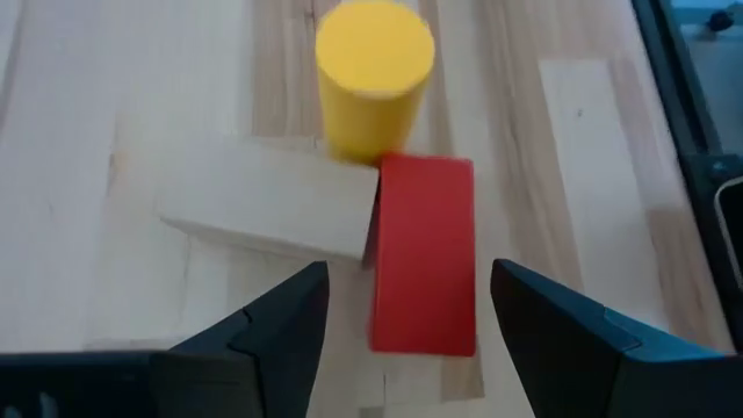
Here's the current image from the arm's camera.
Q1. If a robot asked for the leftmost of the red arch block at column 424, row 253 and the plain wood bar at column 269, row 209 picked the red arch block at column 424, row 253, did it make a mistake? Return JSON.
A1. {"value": "yes"}

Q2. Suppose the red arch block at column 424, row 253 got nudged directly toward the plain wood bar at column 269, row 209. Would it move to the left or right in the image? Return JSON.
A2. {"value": "left"}

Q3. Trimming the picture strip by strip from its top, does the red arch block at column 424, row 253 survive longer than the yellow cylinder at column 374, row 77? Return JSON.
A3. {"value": "yes"}

